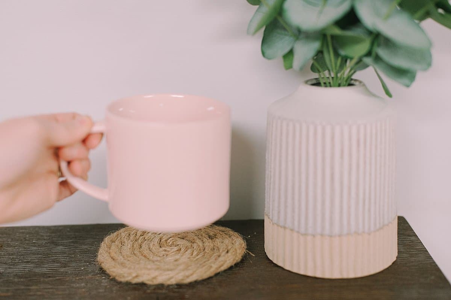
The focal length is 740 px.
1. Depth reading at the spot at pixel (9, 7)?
I'd estimate 65.2 cm.
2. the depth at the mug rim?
The depth is 57.9 cm.
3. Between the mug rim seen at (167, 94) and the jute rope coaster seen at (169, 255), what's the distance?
Roughly 13.0 cm in a straight line.
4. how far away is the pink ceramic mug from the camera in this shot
Around 50.4 cm.
